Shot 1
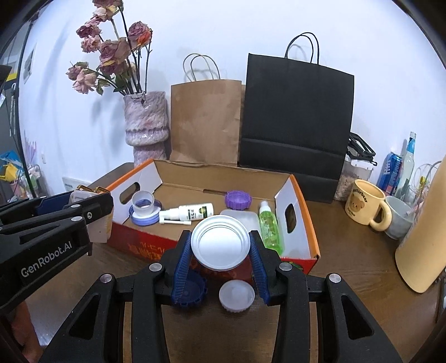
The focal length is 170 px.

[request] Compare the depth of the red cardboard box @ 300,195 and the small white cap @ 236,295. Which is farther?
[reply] the red cardboard box
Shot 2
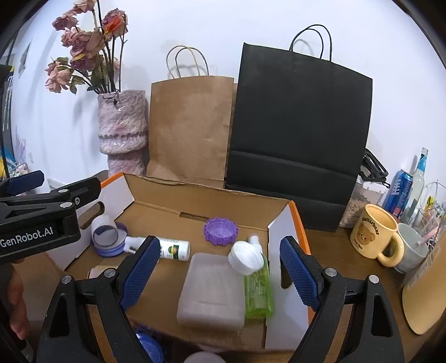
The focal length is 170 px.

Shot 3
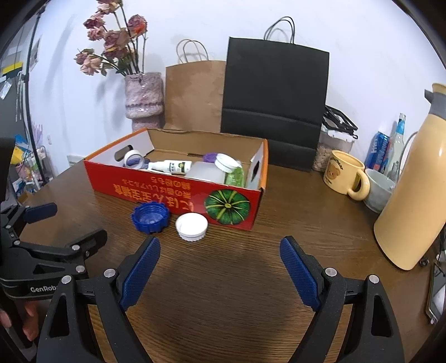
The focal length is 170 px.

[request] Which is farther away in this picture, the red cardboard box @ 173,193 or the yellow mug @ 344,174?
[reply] the yellow mug
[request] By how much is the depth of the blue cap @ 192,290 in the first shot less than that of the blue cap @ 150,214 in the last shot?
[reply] 6.3 centimeters
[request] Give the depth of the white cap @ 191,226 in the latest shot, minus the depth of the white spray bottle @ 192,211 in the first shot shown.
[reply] -7.6 centimeters
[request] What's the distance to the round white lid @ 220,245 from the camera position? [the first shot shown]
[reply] 11.2 centimeters
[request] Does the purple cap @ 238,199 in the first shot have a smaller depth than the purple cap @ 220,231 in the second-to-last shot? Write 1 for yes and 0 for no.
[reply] 0
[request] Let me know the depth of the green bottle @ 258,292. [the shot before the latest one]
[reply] 15.4 centimeters
